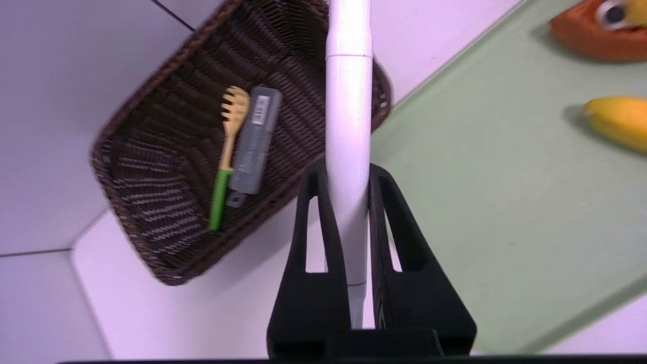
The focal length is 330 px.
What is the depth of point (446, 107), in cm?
34.4
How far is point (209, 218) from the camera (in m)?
0.41
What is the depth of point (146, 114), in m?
0.36
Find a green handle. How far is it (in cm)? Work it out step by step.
Pixel: (223, 173)
Endpoints: (211, 230), (225, 170)
Size in pixels = √((225 - 211)² + (230 - 170)²) = 62 px
True size ≈ 7.5 cm
Depth = focal length · true size / size in pixels = 330 · 7.5 / 62 = 39.9 cm
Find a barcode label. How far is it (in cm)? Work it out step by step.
Pixel: (261, 105)
Endpoints: (256, 124), (264, 96)
Size in pixels = √((264 - 256)² + (124 - 96)²) = 29 px
True size ≈ 3.5 cm
Depth = focal length · true size / size in pixels = 330 · 3.5 / 29 = 39.8 cm
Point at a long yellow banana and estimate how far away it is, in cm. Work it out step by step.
Pixel: (616, 114)
Endpoints: (615, 97), (615, 141)
Size in pixels = 141 - 97 = 44 px
True size ≈ 3.8 cm
Depth = focal length · true size / size in pixels = 330 · 3.8 / 44 = 28.5 cm
